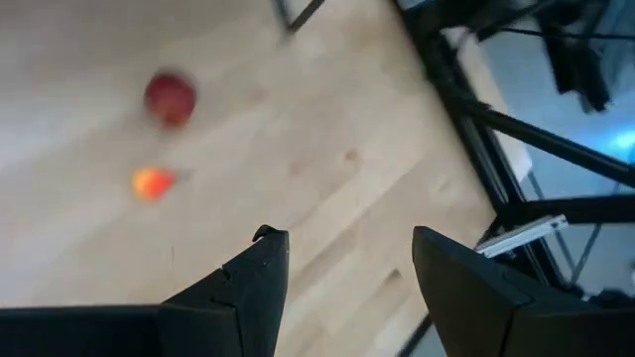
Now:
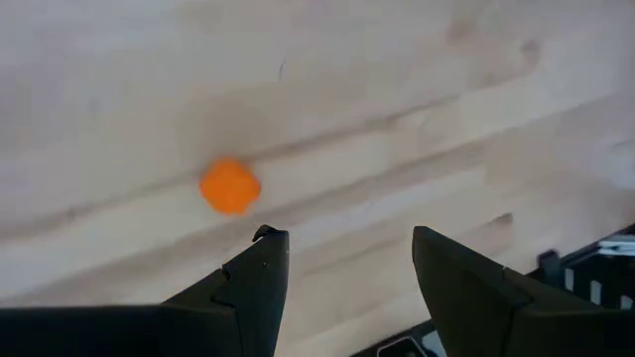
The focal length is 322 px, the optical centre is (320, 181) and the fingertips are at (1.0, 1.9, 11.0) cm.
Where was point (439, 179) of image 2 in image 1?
[330, 271]
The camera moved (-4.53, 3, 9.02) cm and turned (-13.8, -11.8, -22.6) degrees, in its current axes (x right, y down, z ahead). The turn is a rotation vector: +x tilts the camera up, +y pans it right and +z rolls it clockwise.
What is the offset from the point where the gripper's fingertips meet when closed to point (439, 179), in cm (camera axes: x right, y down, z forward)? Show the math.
Same point in image 1: (330, 271)
Lens distortion: small
Without the rotation = (330, 271) rotated by (13.8, 11.8, 22.6) degrees = (375, 204)
Shift in x = 375 − 439 = -64 px
Pixels from centre = 375 − 320 = 55 px
Depth = (focal length × move right − pixels from centre × move ahead) ÷ shift = (322 × (-4.53) − 55 × 9.02) ÷ (-64) = (-1458.66 − 496.1) ÷ (-64) = -1954.76 ÷ (-64) = 30.5 cm
Right of the camera = (x − centre x) × depth ÷ focal length = (439 − 320) × 30.5 ÷ 322 = 11.3 cm
Down from the camera = (y − centre y) × depth ÷ focal length = (179 − 181) × 30.5 ÷ 322 = -0.2 cm
Offset = (right, down, depth) − fingertips = (11.3, -0.2, 30.5) − (1.0, 1.9, 11.0) = (10.3, -2.1, 19.5) cm
Would closing now pinch that exact spot? no
